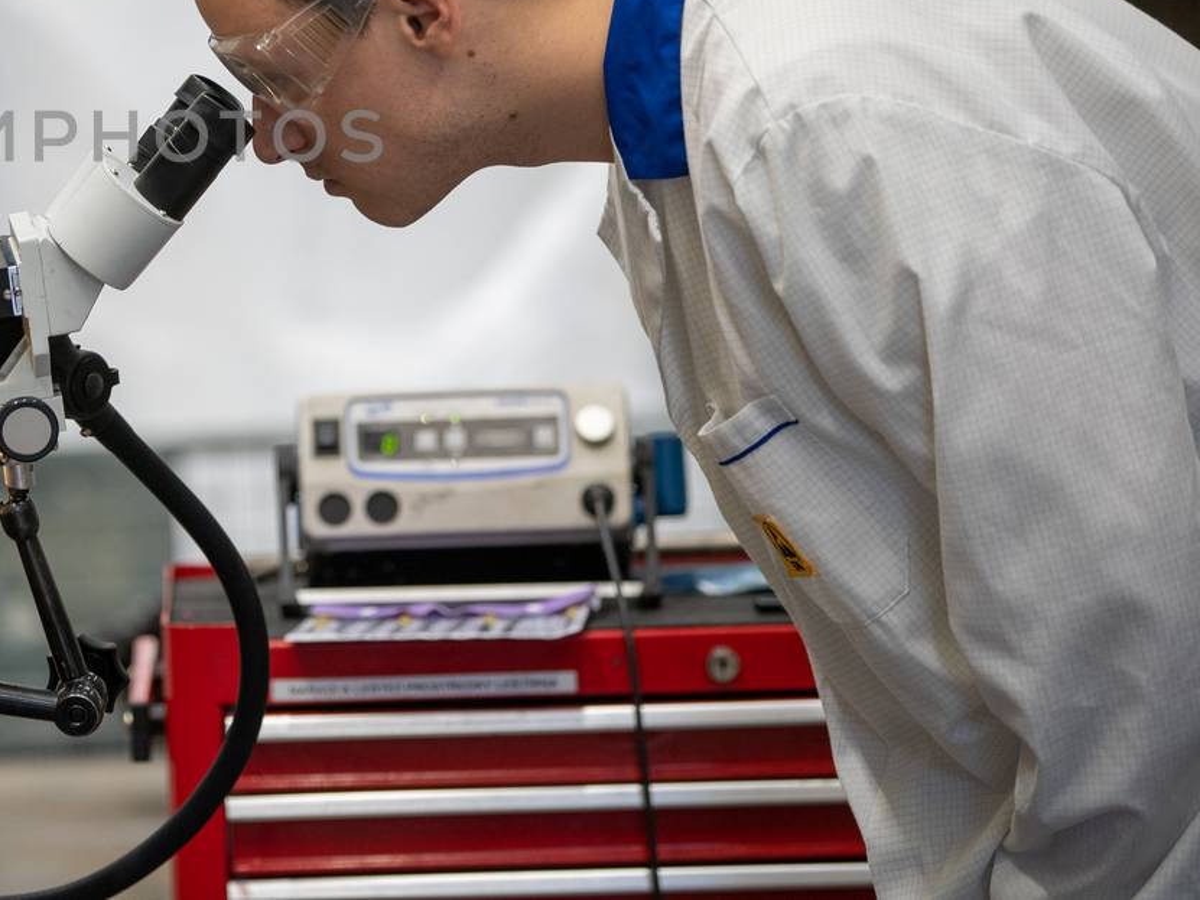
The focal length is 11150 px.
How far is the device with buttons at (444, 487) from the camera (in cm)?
546.4
